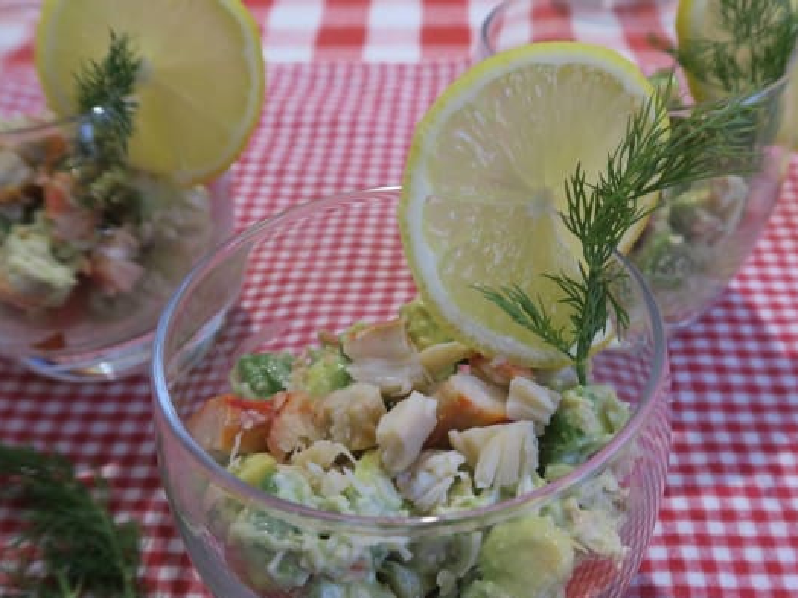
**What's the grasp width for the white crab meat chunk at [498, 452]? Answer in a sentence.**
To fit around the white crab meat chunk at [498, 452], the fingers should spread 0.6 inches.

**From the camera's point of view, which is nearer: the lemon slice at [512, 184] or the diced avocado at [527, 560]? Answer in a sentence.**
Between the diced avocado at [527, 560] and the lemon slice at [512, 184], the nearer to the camera turns out to be the diced avocado.

**Planning a pinch grasp on the lemon slice at [512, 184]: how wide is it? Answer in a sentence.**
The width across the lemon slice at [512, 184] works out to 2.4 inches.

**distance camera the dill sprig at [619, 210]
Answer in a sentence.**
The range from the camera to the dill sprig at [619, 210] is 10.0 inches.

**Quick question, how long is the glass cup rim at [355, 519]? Answer in a sentence.**
Measured end to end, the glass cup rim at [355, 519] is approximately 3.3 inches.

